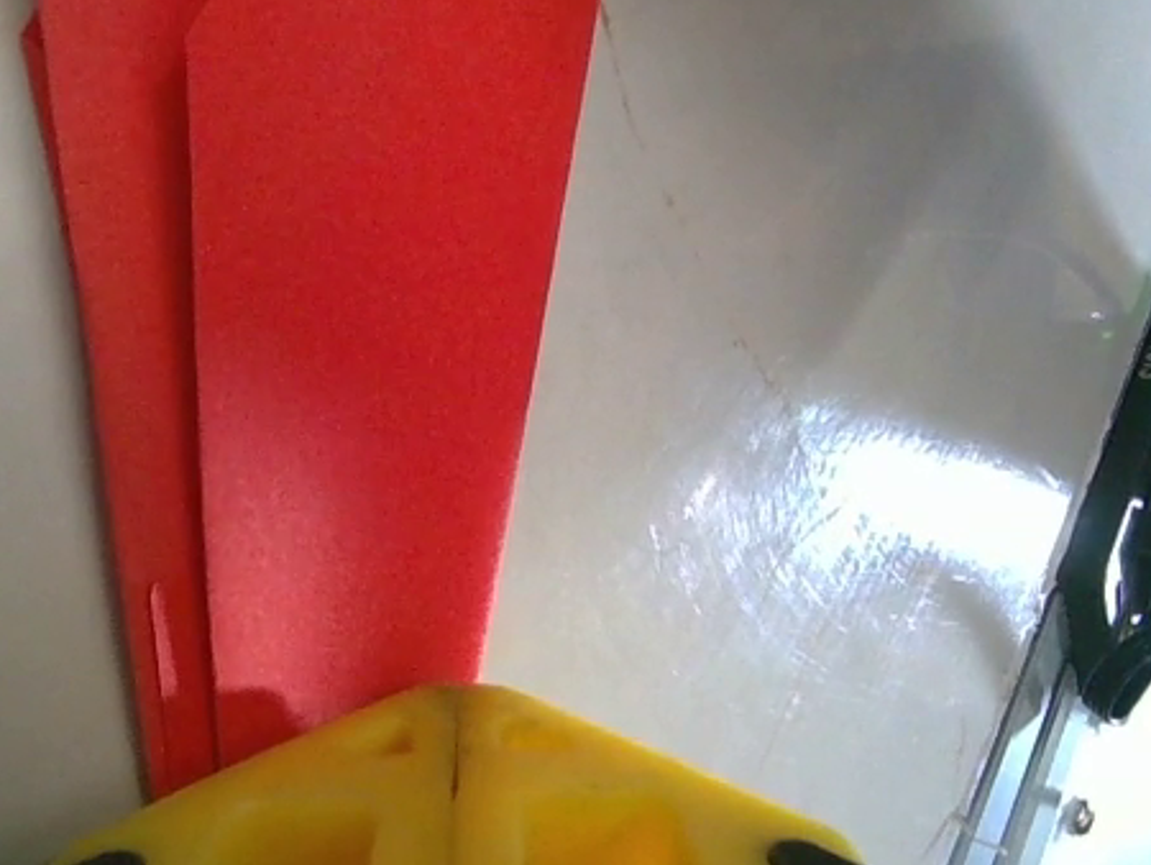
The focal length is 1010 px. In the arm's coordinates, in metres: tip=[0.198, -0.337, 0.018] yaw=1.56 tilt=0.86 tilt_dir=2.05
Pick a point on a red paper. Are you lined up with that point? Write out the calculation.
Red paper: pixel (390, 47)
Spot straight below the gripper: (425, 728)
Error right in the image: about -0.007 m
Error up in the image: about 0.062 m
Image right, in the arm's axes = (cos(yaw), sin(yaw)) = (cos(1.56), sin(1.56)) = (0.011, 1.000)
Image up, in the arm's axes = (-sin(yaw), cos(yaw)) = (-1.000, 0.011)
Move = error right * image right + error up * image up = -0.007 * (0.011, 1.000) + 0.062 * (-1.000, 0.011) = (-0.062, -0.006) m
Goal = tip + move = (0.198, -0.337) + (-0.062, -0.006) = (0.136, -0.343) m
Distance to move = sqrt((-0.062)^2 + (-0.006)^2) = 0.062 m
Lined up (within 0.02 m)? 0.062 >= 0.02, so no
